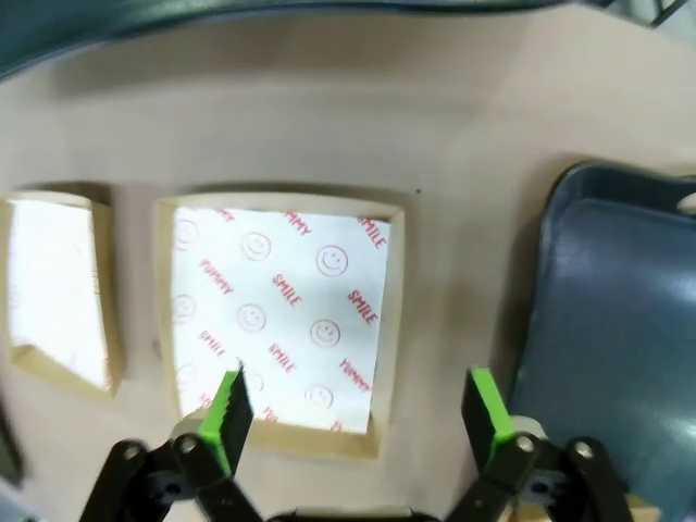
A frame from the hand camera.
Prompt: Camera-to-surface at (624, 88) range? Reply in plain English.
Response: The range from the camera to the surface at (624, 88) is 174 millimeters.

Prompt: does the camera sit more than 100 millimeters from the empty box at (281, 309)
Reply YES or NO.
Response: YES

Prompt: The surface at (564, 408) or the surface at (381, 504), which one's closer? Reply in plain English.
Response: Of the surface at (564, 408) and the surface at (381, 504), the one nearer the lens is the surface at (564, 408).

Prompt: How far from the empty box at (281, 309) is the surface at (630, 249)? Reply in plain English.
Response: The Euclidean distance from the surface at (630, 249) to the empty box at (281, 309) measures 211 millimeters.

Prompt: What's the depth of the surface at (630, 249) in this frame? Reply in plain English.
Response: The distance from the camera to the surface at (630, 249) is 191 millimeters.

